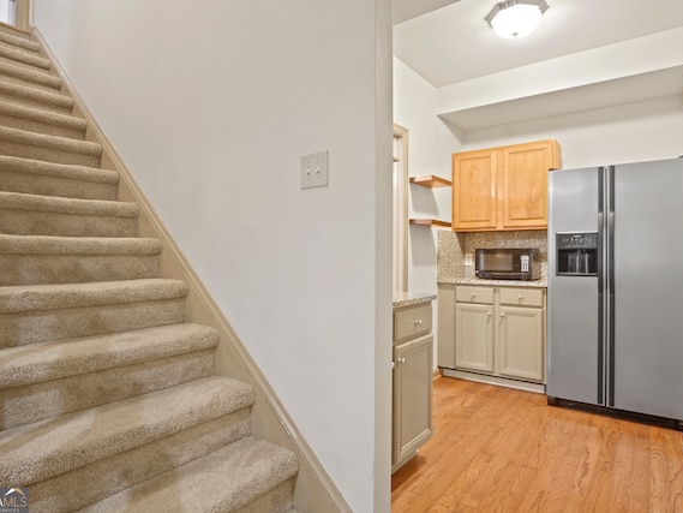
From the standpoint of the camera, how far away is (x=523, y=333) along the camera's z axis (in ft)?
12.0

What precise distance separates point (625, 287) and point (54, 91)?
14.4 ft

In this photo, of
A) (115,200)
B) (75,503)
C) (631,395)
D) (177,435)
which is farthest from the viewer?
(631,395)

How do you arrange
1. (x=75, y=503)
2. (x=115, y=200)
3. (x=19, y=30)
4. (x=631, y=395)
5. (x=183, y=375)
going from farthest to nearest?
1. (x=19, y=30)
2. (x=631, y=395)
3. (x=115, y=200)
4. (x=183, y=375)
5. (x=75, y=503)

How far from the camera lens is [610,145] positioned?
12.8 ft

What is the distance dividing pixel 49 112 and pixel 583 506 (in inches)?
148

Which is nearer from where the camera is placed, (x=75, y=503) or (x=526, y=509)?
(x=75, y=503)

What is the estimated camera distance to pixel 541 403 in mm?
3400

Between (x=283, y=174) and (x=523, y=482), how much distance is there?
6.36 ft

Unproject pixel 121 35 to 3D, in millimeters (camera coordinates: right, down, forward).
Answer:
(-1361, -1368, 2601)

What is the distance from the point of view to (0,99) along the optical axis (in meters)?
2.67

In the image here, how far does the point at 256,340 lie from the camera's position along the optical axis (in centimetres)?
176

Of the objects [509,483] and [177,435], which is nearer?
[177,435]

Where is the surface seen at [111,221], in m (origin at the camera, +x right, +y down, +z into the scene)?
(-1.25, -0.19, 2.28)

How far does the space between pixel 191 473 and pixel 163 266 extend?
112 cm

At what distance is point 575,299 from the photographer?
3274 millimetres

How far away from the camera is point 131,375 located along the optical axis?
5.23 ft

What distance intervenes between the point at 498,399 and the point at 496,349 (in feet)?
1.56

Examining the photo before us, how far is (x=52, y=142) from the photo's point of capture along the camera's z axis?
2.44 metres

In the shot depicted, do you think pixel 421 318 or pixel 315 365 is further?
pixel 421 318

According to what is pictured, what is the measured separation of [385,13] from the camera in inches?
55.9

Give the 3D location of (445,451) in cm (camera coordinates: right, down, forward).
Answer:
(61, 115, 250)

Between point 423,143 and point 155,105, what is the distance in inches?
96.6
